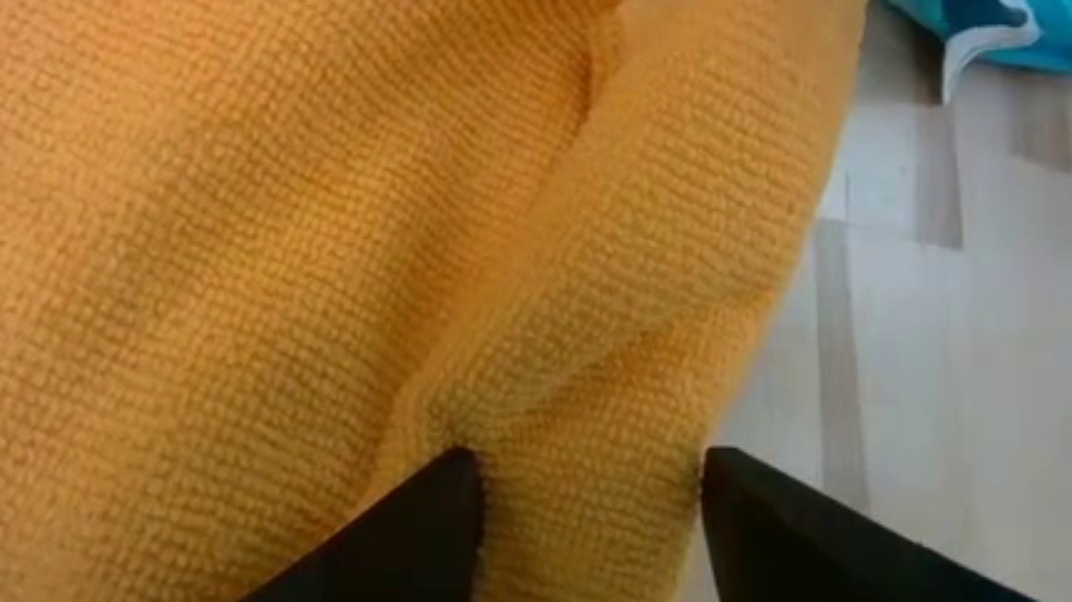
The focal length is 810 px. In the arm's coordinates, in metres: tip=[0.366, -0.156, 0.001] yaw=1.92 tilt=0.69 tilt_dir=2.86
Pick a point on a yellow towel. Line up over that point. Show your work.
Yellow towel: at (242, 192)
Where the gripper would land: (578, 486)
Offset right in the image ≈ -0.043 m
Offset up in the image ≈ 0.041 m
Image right, in the arm's axes = (cos(yaw), sin(yaw)) = (cos(1.92), sin(1.92)) = (-0.342, 0.940)
Image up, in the arm's axes = (-sin(yaw), cos(yaw)) = (-0.940, -0.342)
Move = offset right · image right + offset up · image up = -0.043 · (-0.342, 0.940) + 0.041 · (-0.940, -0.342) = (-0.024, -0.054) m
Goal = tip + move = (0.366, -0.156) + (-0.024, -0.054) = (0.342, -0.210) m
Distance to move = √((-0.024)² + (-0.054)²) = 0.059 m
Lined up before the move (within 0.02 m)? 0.059 ≥ 0.02, so no
